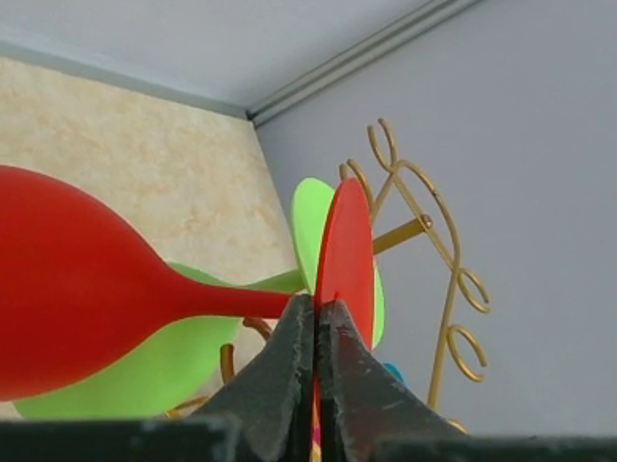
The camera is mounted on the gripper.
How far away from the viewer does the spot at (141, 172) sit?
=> 71.3 cm
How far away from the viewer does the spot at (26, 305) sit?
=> 16.6 cm
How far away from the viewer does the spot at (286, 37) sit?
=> 85.2 cm
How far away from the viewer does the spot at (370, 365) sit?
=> 10.0 cm
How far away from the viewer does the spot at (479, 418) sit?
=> 87.5 cm
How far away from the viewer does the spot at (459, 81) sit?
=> 88.7 cm
